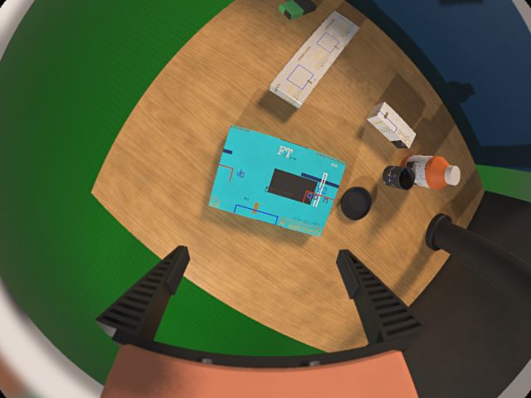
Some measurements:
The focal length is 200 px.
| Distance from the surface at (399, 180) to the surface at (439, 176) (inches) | 3.6 in |
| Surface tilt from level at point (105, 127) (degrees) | 0 deg |
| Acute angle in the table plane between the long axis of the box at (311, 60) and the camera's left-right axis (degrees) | 56 deg |
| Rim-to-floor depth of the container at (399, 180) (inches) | 1.7 in |
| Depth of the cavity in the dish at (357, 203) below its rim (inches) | 0.3 in |
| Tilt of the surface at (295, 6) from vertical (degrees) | 90 deg |
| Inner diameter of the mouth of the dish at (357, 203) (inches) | 2.2 in |
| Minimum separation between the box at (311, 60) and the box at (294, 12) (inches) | 1.3 in |
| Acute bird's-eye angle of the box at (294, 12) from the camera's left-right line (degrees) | 36 deg |
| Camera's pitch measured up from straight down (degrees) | 11 deg |
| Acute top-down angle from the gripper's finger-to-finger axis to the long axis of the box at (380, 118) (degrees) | 31 deg |
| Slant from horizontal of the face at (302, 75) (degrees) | 0 deg |
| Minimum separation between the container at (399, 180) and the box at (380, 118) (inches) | 1.4 in |
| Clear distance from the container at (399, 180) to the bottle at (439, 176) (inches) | 0.2 in |
